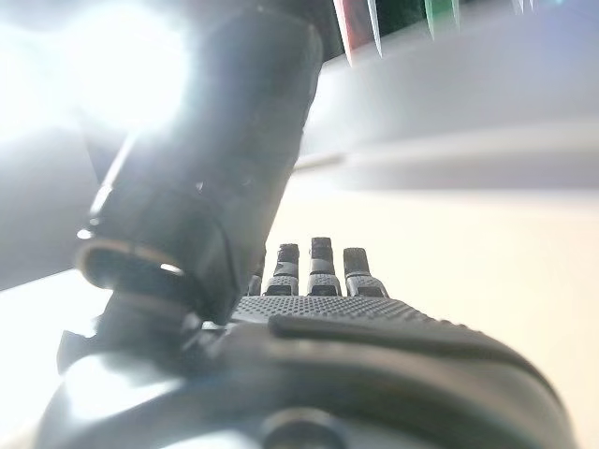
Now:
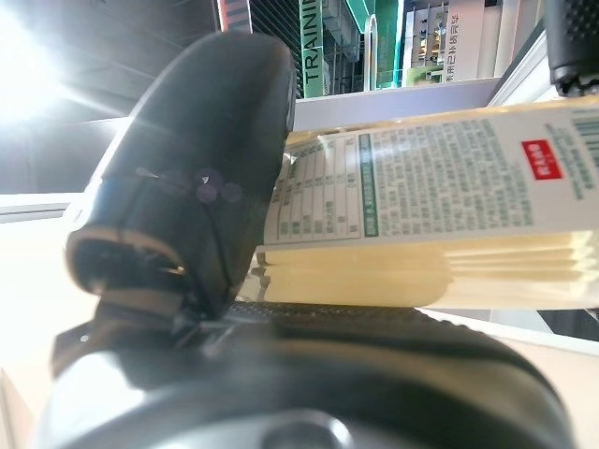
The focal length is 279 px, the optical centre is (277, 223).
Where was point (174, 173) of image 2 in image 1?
moved
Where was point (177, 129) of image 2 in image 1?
moved
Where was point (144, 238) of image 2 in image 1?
moved
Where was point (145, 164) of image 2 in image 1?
moved
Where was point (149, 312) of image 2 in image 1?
moved
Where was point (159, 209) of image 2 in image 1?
moved
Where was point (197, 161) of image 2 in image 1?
moved
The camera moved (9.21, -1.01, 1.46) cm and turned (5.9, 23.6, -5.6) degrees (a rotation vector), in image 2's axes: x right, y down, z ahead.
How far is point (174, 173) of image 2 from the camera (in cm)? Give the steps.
In image 1: it moved, so can't triangulate
Depth ≈ 5.4 cm
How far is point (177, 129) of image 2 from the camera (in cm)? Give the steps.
In image 1: it moved, so can't triangulate
Depth ≈ 5.7 cm
